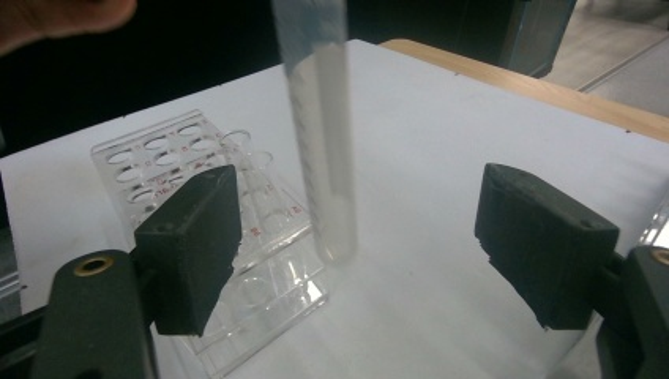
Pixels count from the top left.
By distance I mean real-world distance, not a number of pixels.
point-to-point distance point (210, 166)–point (123, 286) - 16.1 centimeters
depth at point (530, 191) - 7.4 centimeters
point (474, 240) compared to point (370, 179), nearer - Point (474, 240)
Euclidean distance point (530, 191) to point (589, 37) - 319.8 centimeters
nearer item, point (499, 289) vs point (123, 286) - Point (123, 286)
real distance point (499, 289) to point (474, 240) - 4.1 centimeters
